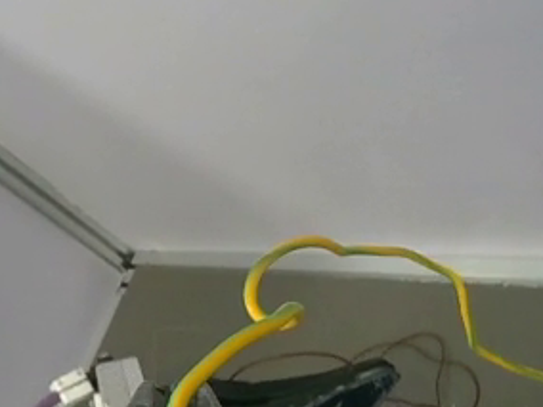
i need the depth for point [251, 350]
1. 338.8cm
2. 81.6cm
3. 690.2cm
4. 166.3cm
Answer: 2
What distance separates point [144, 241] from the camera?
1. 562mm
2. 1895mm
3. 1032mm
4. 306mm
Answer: 3
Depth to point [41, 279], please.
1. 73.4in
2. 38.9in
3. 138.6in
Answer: 2
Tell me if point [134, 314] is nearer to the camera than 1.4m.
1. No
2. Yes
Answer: 2
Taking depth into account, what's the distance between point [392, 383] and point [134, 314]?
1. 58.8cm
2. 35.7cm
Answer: 1
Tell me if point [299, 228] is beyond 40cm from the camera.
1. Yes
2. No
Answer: 1
